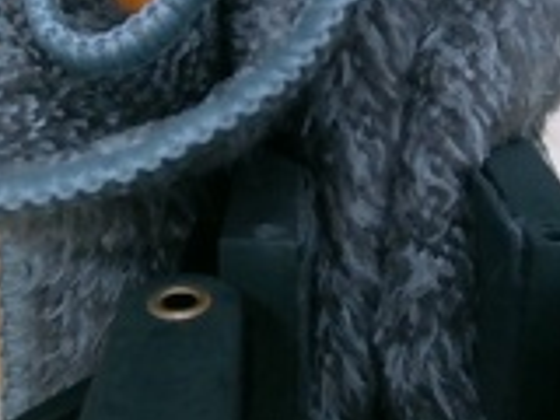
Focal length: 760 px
Point [50, 327] appears at a camera distance of 9.5 cm.
From the lens, point [260, 411] is about 8.1 cm away.
Point [460, 82] sits 8.6 cm from the camera.
